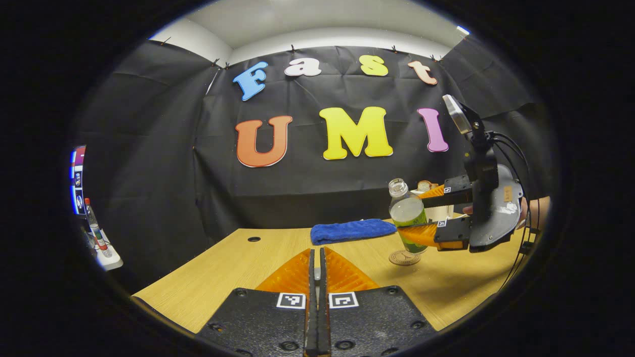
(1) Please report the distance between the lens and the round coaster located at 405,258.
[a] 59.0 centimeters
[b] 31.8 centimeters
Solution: [b]
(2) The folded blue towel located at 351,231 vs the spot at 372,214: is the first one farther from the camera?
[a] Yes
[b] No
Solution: [b]
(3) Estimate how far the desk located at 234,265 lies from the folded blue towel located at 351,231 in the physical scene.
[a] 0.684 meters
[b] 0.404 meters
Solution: [b]
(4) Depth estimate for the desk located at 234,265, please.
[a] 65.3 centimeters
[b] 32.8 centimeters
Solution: [b]
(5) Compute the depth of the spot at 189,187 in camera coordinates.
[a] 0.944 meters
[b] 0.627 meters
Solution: [b]
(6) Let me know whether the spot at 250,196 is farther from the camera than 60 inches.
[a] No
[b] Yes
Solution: [a]
